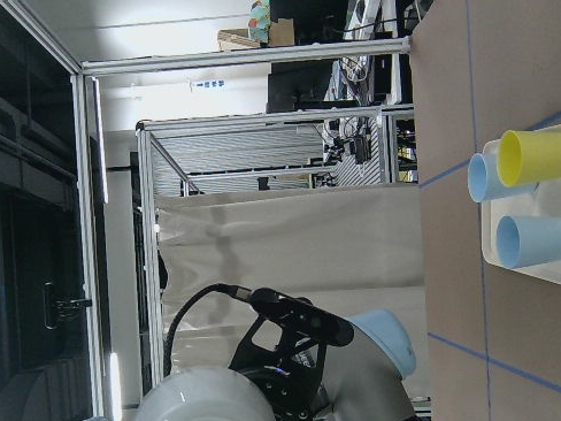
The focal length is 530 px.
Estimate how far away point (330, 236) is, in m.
2.00
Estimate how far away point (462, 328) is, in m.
1.17
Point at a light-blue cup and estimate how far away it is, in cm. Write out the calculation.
Position in the image: (529, 240)
Endpoints: (535, 216), (535, 263)
Apparent span = 263 - 216 = 47 px
True span ≈ 6.4 cm
Depth = focal length * true span / apparent span = 530 * 6.4 / 47 = 72.2 cm
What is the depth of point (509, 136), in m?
0.73
